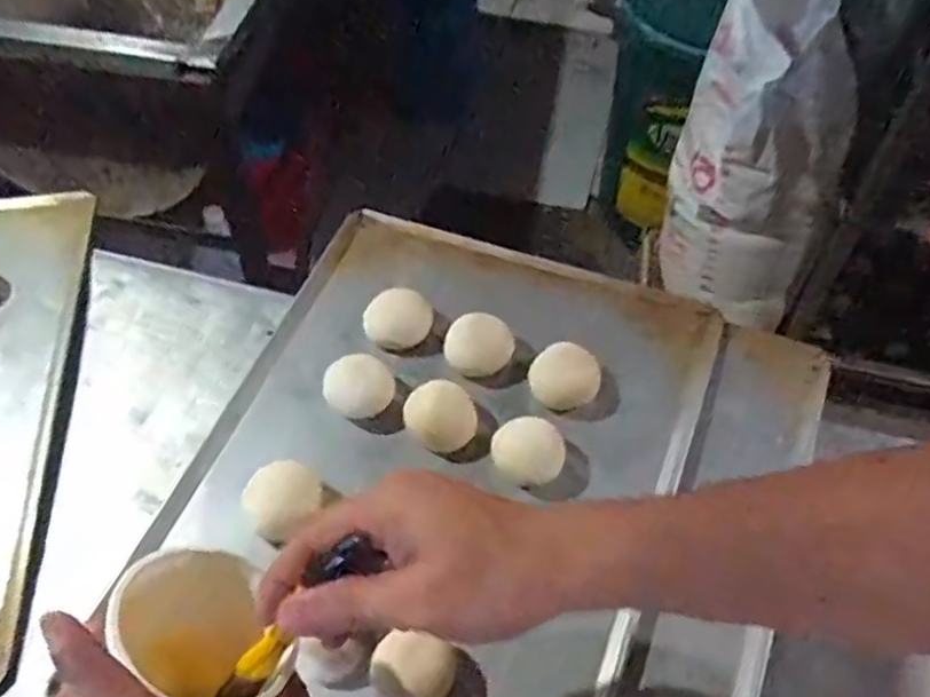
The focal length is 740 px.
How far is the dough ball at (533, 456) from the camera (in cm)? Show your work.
Endpoints: (490, 451), (566, 451)
Physical size ~ 5.5 cm
Apparent size = 566 - 490 = 76 px
Depth = focal length * physical size / apparent size = 740 * 5.5 / 76 = 53.6 cm
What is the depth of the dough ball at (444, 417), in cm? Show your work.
Endpoints: (402, 416), (477, 416)
Physical size ~ 5.6 cm
Apparent size = 477 - 402 = 75 px
Depth = focal length * physical size / apparent size = 740 * 5.6 / 75 = 55.3 cm
